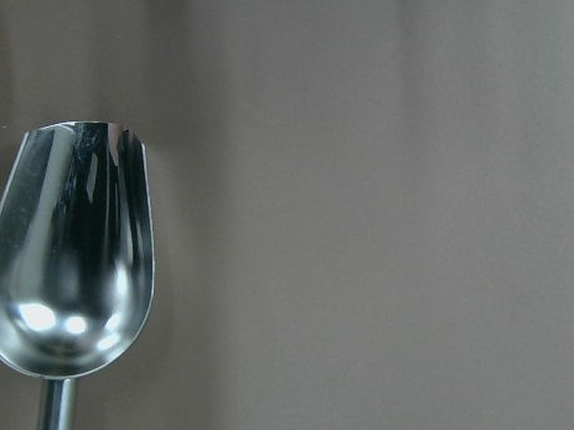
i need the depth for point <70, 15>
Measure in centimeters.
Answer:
35.5 cm
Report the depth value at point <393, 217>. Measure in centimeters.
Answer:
35.3 cm
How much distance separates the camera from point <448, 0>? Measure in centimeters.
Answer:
34.5 cm
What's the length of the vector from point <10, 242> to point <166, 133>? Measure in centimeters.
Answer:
10.7 cm
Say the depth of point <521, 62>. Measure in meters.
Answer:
0.345 m
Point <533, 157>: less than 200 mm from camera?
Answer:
No
